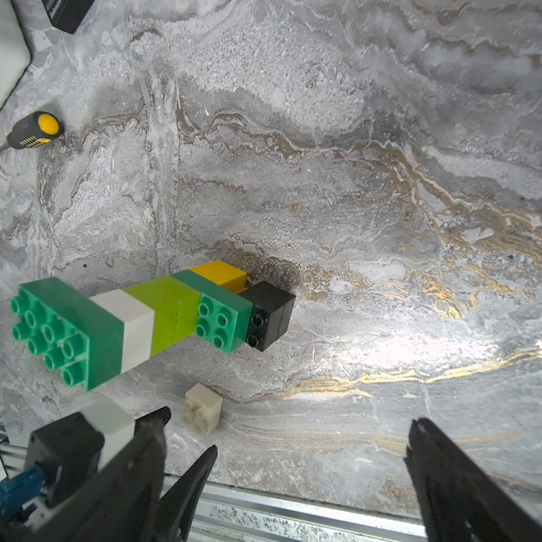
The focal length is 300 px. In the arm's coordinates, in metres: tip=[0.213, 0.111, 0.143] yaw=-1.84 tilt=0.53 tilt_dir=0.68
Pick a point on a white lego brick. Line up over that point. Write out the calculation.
White lego brick: pixel (125, 307)
Going straight down, the gripper lands at: (375, 310)
Gap right in the image ~ -0.125 m
Gap up in the image ~ 0.013 m
Image right, in the arm's axes = (cos(yaw), sin(yaw)) = (cos(-1.84), sin(-1.84)) = (-0.266, -0.964)
Image up, in the arm's axes = (-sin(yaw), cos(yaw)) = (0.964, -0.266)
Move = gap right * image right + gap up * image up = -0.125 * (-0.266, -0.964) + 0.013 * (0.964, -0.266) = (0.046, 0.117) m
Target = tip + move = (0.213, 0.111) + (0.046, 0.117) = (0.259, 0.228) m
Length of the move = sqrt(0.046**2 + 0.117**2) = 0.126 m
Lined up to begin with (within 0.02 m)? 0.126 >= 0.02, so no
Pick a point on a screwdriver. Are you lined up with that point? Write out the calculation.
Screwdriver: pixel (35, 130)
Going straight down, the gripper lands at: (375, 310)
Gap right in the image ~ -0.348 m
Gap up in the image ~ 0.141 m
Image right, in the arm's axes = (cos(yaw), sin(yaw)) = (cos(-1.84), sin(-1.84)) = (-0.266, -0.964)
Image up, in the arm's axes = (-sin(yaw), cos(yaw)) = (0.964, -0.266)
Move = gap right * image right + gap up * image up = -0.348 * (-0.266, -0.964) + 0.141 * (0.964, -0.266) = (0.228, 0.298) m
Target = tip + move = (0.213, 0.111) + (0.228, 0.298) = (0.441, 0.409) m
Length of the move = sqrt(0.228**2 + 0.298**2) = 0.375 m
Lined up (within 0.02 m)? 0.375 >= 0.02, so no
